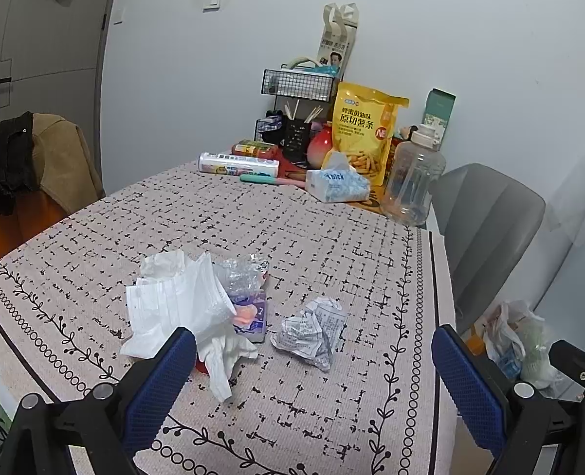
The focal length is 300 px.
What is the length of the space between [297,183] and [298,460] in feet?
2.04

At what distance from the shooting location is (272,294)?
1.262 feet

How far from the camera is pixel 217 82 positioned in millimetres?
1184

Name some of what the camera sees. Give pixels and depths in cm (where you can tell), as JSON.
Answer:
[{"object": "wire rack", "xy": [298, 85]}, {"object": "crumpled printed paper ball", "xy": [313, 333], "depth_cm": 26.8}, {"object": "table", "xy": [313, 426], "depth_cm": 23.2}]

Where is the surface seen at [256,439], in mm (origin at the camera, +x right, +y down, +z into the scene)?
(-34, 173, 213)

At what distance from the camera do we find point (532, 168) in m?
0.85

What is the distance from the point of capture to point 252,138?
48.71 inches

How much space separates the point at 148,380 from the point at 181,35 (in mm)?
1554

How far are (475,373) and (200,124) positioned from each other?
1441mm

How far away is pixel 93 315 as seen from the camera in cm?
29.0

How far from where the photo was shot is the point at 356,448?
215 millimetres

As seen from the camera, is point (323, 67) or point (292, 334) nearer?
point (292, 334)

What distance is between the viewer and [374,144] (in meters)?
0.79

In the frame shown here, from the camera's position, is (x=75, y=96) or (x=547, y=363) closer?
(x=547, y=363)

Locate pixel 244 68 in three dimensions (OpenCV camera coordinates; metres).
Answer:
(-0.212, -0.715, 1.116)

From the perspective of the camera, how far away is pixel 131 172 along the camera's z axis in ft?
5.21

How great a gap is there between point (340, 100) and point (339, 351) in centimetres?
69.6
